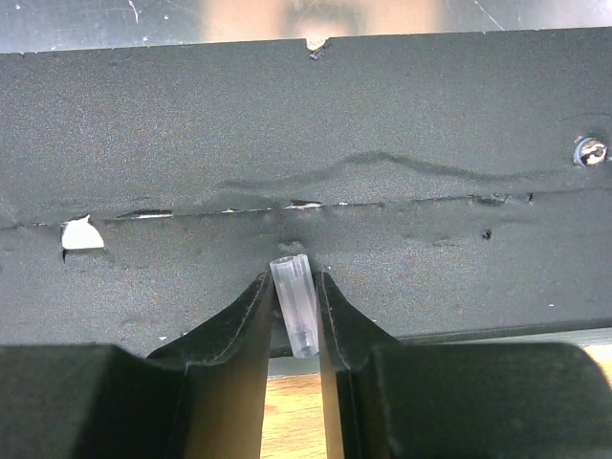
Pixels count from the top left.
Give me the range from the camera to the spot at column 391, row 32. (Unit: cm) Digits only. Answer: 14.0
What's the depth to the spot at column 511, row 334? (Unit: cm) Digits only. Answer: 16.1
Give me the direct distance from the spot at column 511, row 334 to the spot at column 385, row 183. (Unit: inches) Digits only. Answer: 3.4
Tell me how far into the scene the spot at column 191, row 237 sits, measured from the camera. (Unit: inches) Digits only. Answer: 5.8
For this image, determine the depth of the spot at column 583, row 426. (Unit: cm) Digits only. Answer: 3.0
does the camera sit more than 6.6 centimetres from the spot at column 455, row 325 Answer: yes
